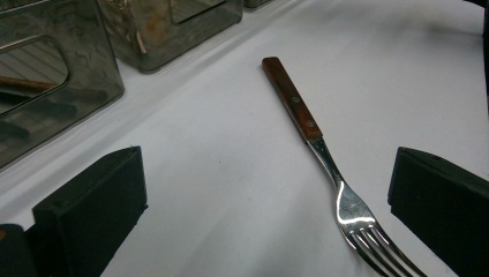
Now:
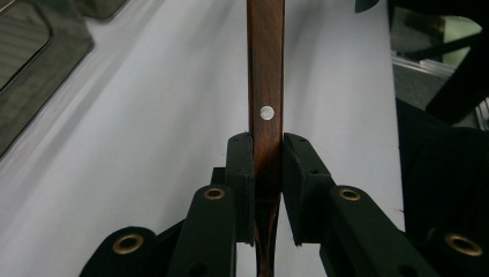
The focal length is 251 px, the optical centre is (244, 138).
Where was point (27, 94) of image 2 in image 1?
[203, 26]
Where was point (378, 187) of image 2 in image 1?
[464, 156]
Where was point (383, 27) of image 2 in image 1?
[477, 58]
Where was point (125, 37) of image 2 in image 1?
[262, 21]
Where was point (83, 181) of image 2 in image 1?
[222, 84]
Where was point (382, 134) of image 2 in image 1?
[470, 123]
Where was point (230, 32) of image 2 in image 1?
[339, 35]
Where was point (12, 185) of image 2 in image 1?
[177, 74]
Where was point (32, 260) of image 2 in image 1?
[183, 113]
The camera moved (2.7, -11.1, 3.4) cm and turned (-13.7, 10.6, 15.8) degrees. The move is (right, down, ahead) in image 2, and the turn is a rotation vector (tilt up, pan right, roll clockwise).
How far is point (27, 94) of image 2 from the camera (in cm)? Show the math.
Same point in image 1: (203, 26)
Lens distortion: small
Corrected for the turn = (203, 26) rotated by (13.7, -10.6, -15.8) degrees = (97, -39)
Disparity in y = -39 − 94 = -133 px
Pixels from centre = -39 − 138 = -177 px
Depth = (focal length × move down − pixels from centre × move ahead) / disparity = (251 × (-11.1) − (-177) × 3.4) / (-133) = (-2786.1 − (-601.8)) / (-133) = -2184.3 / (-133) = 16.4 cm
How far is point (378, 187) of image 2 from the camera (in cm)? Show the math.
Same point in image 1: (464, 156)
Lens distortion: small
Corrected for the turn = (464, 156) rotated by (13.7, -10.6, -15.8) degrees = (388, 48)
Disparity in y = 48 − 187 = -139 px
Pixels from centre = 48 − 138 = -90 px
Depth = (focal length × move down − pixels from centre × move ahead) / disparity = (251 × (-11.1) − (-90) × 3.4) / (-139) = (-2786.1 − (-306)) / (-139) = -2480.1 / (-139) = 17.8 cm
